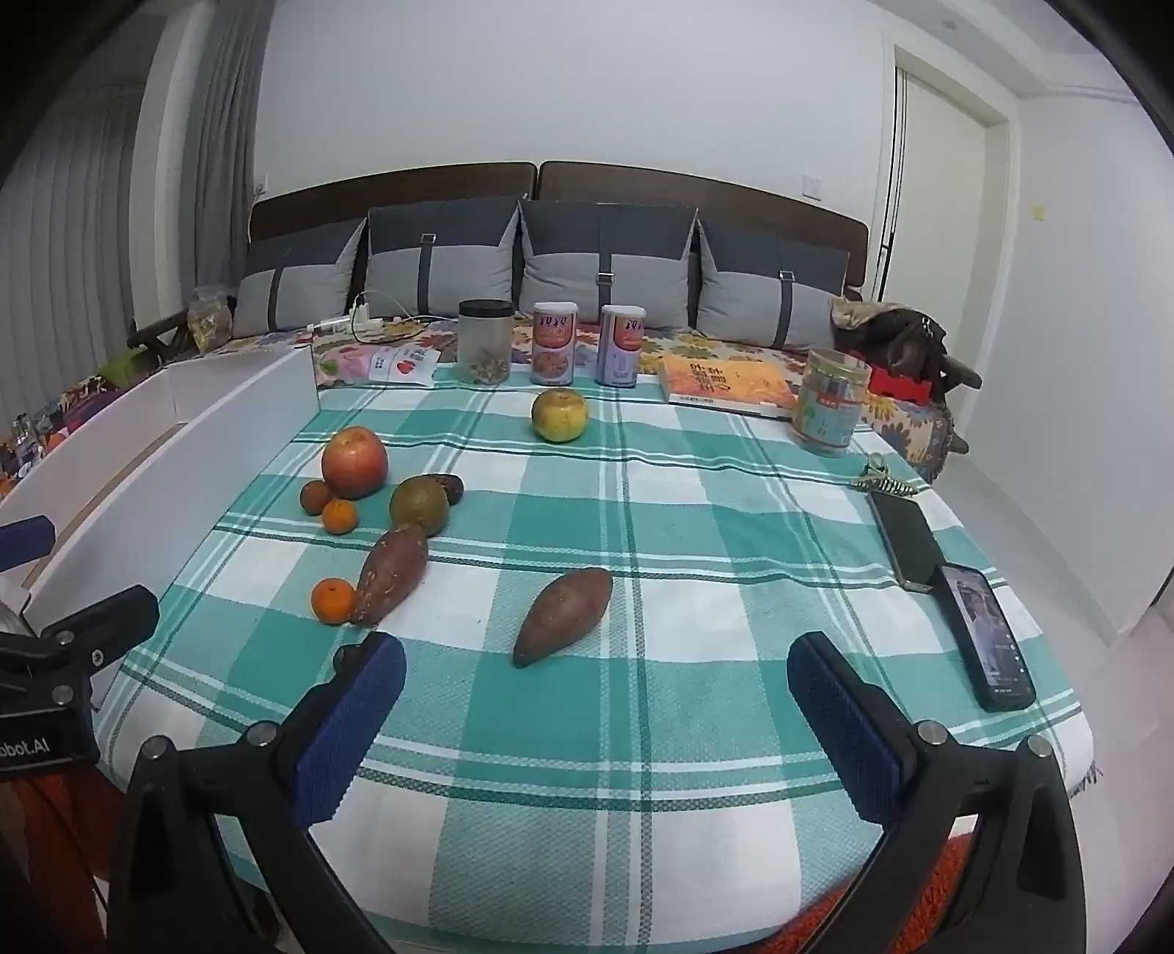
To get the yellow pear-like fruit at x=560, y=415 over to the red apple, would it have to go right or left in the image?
left
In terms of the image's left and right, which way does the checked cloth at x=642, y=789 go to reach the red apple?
left
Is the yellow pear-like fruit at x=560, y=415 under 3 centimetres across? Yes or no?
no
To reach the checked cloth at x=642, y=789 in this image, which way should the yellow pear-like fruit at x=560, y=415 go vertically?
down
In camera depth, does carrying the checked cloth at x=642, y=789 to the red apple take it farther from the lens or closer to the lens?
farther
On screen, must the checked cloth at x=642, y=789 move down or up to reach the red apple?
up
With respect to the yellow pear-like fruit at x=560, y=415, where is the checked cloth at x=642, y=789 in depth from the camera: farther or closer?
closer
